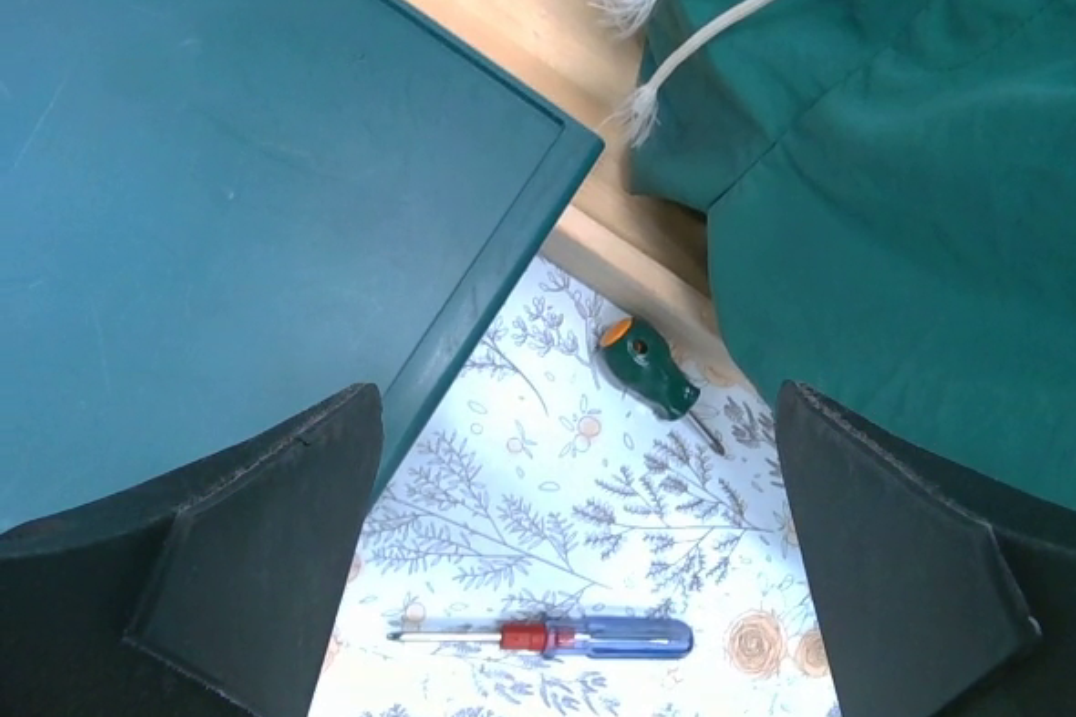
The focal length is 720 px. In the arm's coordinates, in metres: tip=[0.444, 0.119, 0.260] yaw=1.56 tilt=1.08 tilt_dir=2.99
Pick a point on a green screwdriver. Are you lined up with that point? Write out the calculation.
Green screwdriver: pixel (639, 358)
Going straight down, the gripper lands at: (467, 424)
Offset right in the image ~ 0.086 m
Offset up in the image ~ 0.034 m
Image right, in the arm's axes = (cos(yaw), sin(yaw)) = (cos(1.56), sin(1.56)) = (0.011, 1.000)
Image up, in the arm's axes = (-sin(yaw), cos(yaw)) = (-1.000, 0.011)
Move = offset right * image right + offset up * image up = 0.086 * (0.011, 1.000) + 0.034 * (-1.000, 0.011) = (-0.033, 0.086) m
Target = tip + move = (0.444, 0.119) + (-0.033, 0.086) = (0.411, 0.205) m
Distance to move = sqrt((-0.033)**2 + 0.086**2) = 0.092 m
Lined up (within 0.02 m)? 0.092 >= 0.02, so no
